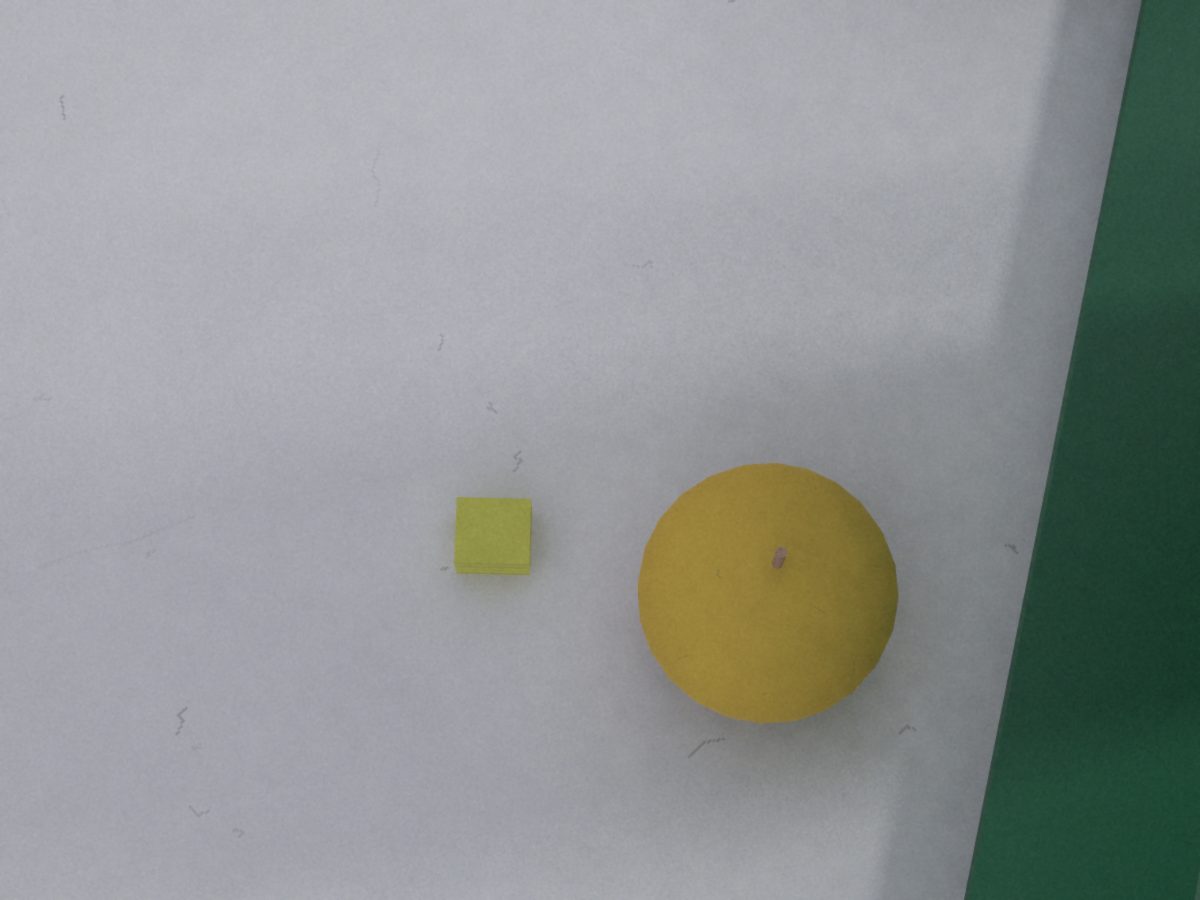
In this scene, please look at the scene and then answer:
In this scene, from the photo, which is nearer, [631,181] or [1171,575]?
[1171,575]

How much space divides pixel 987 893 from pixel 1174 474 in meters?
0.116

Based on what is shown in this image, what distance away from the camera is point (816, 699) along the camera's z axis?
523 mm

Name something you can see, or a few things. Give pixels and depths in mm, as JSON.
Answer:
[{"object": "block", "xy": [493, 536], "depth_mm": 560}]

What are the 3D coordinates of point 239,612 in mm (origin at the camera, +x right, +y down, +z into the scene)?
(-90, 40, 565)

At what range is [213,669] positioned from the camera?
0.561 meters

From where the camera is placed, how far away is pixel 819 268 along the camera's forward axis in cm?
59.4

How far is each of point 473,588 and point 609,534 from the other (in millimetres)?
37

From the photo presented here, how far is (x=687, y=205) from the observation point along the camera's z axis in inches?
23.57

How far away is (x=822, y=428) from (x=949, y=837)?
10.8 centimetres

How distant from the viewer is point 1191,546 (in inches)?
22.23

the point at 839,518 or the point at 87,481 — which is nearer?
the point at 839,518

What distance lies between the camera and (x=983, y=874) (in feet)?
1.774

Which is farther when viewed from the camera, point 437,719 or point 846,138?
point 846,138

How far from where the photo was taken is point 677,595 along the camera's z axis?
0.518 metres

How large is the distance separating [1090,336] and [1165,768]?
111 mm

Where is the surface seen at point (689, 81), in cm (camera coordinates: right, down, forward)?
(2.4, -9.9, 60.9)

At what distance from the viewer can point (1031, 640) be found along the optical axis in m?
0.557
